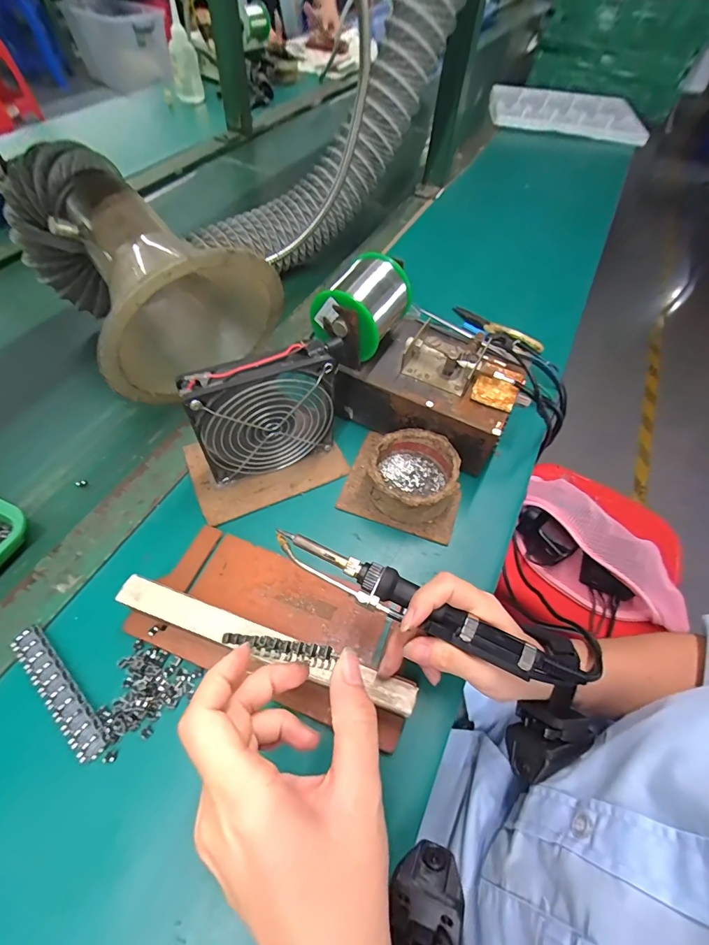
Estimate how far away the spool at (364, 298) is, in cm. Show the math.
Endpoints: (390, 257), (325, 341)
True span ~ 10.1 cm
Span in the image = sqrt((390 - 325)**2 + (341 - 257)**2) = 106 px
Focal length ~ 400 px
Distance = focal length * true span / span in the image = 400 * 10.1 / 106 = 38.1 cm
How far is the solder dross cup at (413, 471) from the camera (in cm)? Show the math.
Endpoints: (413, 428), (413, 525)
True span ~ 9.1 cm
Span in the image = 525 - 428 = 97 px
Distance = focal length * true span / span in the image = 400 * 9.1 / 97 = 37.5 cm
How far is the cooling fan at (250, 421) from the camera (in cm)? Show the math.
Endpoints: (180, 395), (343, 347)
True span ~ 14.9 cm
Span in the image = sqrt((343 - 180)**2 + (395 - 347)**2) = 170 px
Distance = focal length * true span / span in the image = 400 * 14.9 / 170 = 35.1 cm
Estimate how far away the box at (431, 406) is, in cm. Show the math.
Endpoints: (339, 366), (500, 438)
True span ~ 17.9 cm
Span in the image = sqrt((500 - 339)**2 + (438 - 366)**2) = 176 px
Distance = focal length * true span / span in the image = 400 * 17.9 / 176 = 40.7 cm
